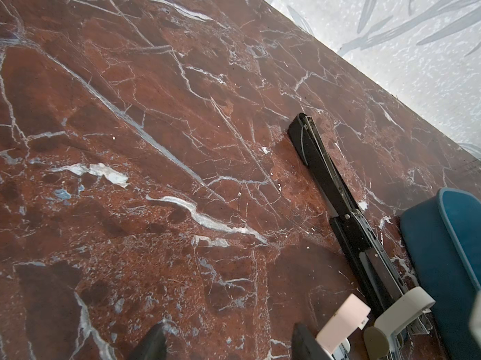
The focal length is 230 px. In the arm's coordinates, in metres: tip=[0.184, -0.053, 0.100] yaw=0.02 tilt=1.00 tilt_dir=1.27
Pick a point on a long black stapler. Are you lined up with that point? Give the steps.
Long black stapler: at (317, 157)
Going straight down, the gripper lands at: (168, 334)
Offset right in the picture ≈ 0.168 m
Offset up in the picture ≈ 0.189 m
Picture right, in the arm's axes = (cos(yaw), sin(yaw)) = (cos(0.02), sin(0.02)) = (1.000, 0.020)
Picture up, in the arm's axes = (-sin(yaw), cos(yaw)) = (-0.020, 1.000)
Move = offset right × picture right + offset up × picture up = 0.168 × (1.000, 0.020) + 0.189 × (-0.020, 1.000) = (0.164, 0.192) m
Goal = tip + move = (0.184, -0.053) + (0.164, 0.192) = (0.348, 0.139) m
Distance to move = √(0.164² + 0.192²) = 0.253 m
Lined up (within 0.02 m)? 0.253 ≥ 0.02, so no
